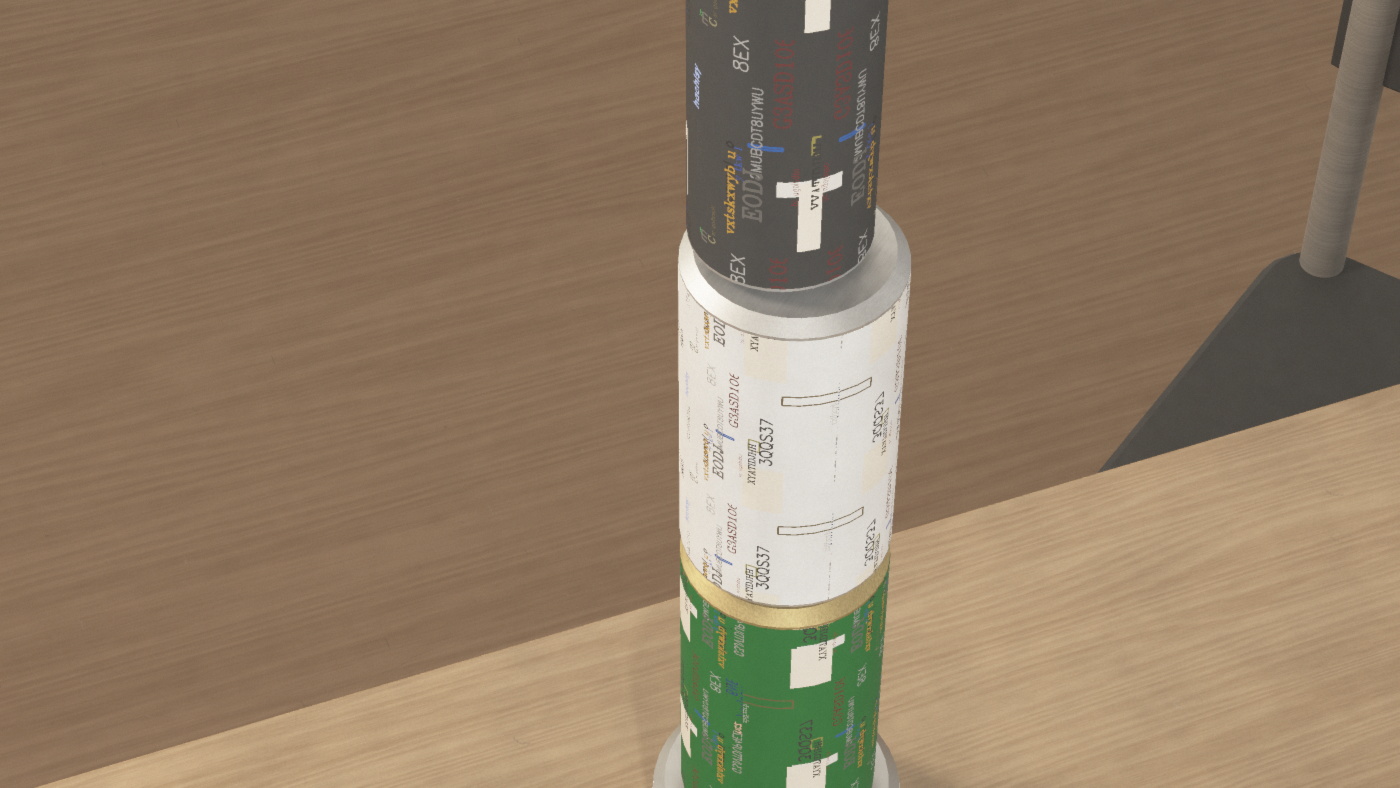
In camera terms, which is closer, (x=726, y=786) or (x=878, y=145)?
(x=878, y=145)

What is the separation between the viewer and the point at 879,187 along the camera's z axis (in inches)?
100.51

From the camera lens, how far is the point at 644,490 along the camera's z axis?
7.524 ft

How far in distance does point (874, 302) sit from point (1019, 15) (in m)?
1.99

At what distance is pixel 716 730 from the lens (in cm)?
91.7

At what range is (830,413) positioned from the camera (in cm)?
80.6

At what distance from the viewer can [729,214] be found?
77.0cm

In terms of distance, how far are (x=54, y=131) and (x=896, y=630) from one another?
1.71 metres

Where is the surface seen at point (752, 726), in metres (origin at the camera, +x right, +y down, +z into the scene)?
(0.017, 0.106, 0.906)

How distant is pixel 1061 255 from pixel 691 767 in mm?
1594

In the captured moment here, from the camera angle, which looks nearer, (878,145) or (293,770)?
(878,145)

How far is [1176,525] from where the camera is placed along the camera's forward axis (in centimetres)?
110.4

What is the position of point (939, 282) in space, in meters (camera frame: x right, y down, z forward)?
(0.208, -0.097, 2.466)

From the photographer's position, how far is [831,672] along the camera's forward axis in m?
0.89

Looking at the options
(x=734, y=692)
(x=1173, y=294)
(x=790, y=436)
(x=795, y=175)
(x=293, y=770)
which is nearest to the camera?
(x=795, y=175)

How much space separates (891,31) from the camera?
271.1cm

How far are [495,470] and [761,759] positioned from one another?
1406 mm

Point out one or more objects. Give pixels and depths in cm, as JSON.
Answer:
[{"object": "can", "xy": [791, 425], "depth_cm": 80.7}]
